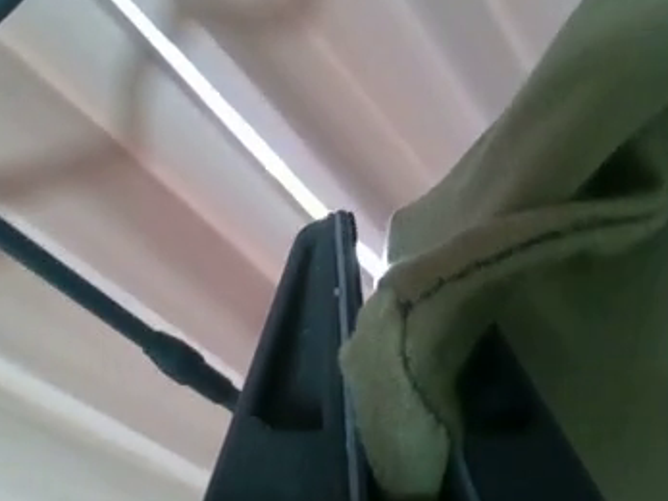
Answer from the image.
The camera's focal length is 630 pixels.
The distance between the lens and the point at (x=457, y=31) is 59.4 cm.
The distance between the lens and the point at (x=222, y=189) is 67.5 cm.
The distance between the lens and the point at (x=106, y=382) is 79.2 cm.
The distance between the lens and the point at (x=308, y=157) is 61.1 cm.
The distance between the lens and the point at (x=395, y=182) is 70.8 cm.
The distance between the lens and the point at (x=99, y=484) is 94.1 cm.
